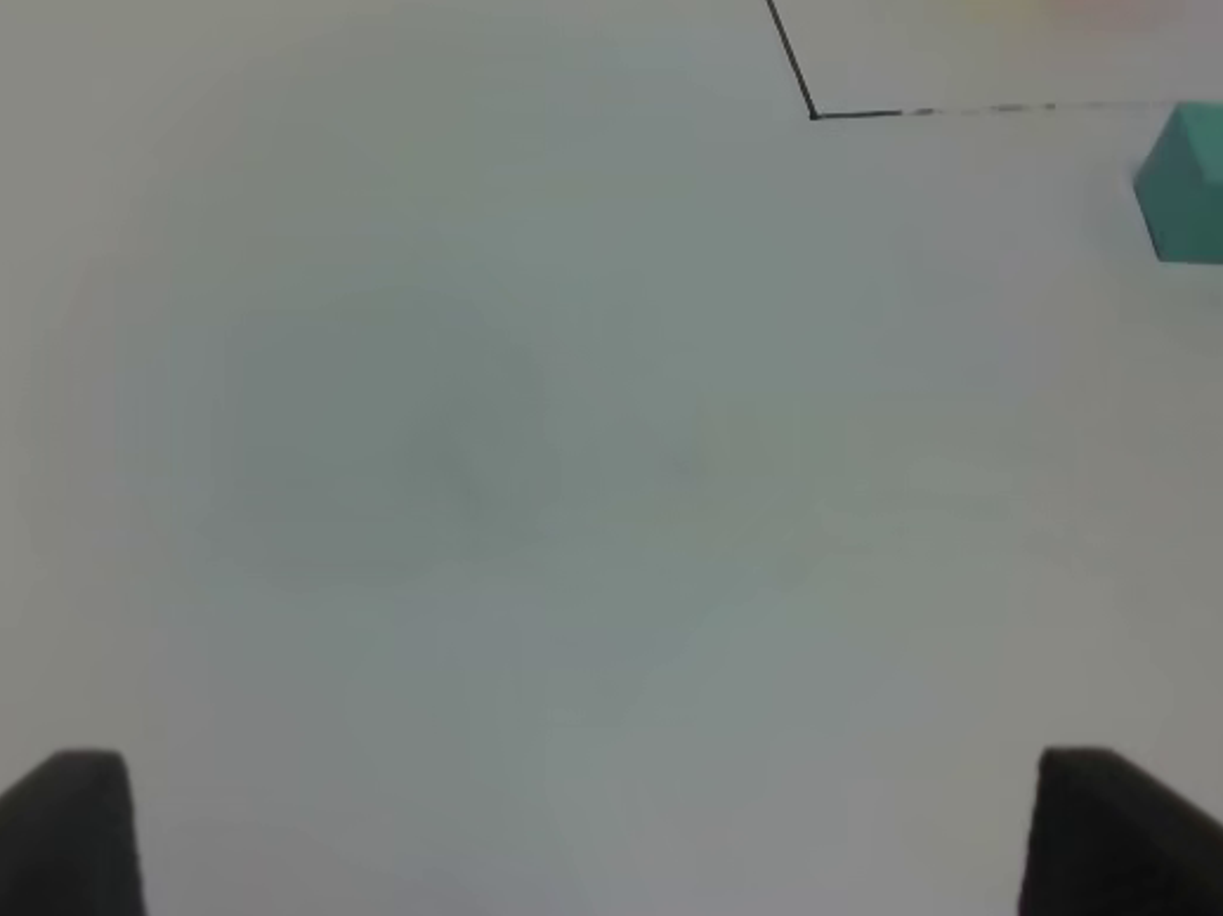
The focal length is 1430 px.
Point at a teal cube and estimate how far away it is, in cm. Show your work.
Position in the image: (1219, 180)
Endpoints: (1218, 105), (1218, 263)
Apparent size = 263 − 105 = 158 px
True size ≈ 5.2 cm
Depth = focal length × true size / apparent size = 1430 × 5.2 / 158 = 47.1 cm
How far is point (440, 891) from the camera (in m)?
0.34
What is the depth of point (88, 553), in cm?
39.4
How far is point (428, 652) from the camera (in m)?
0.38
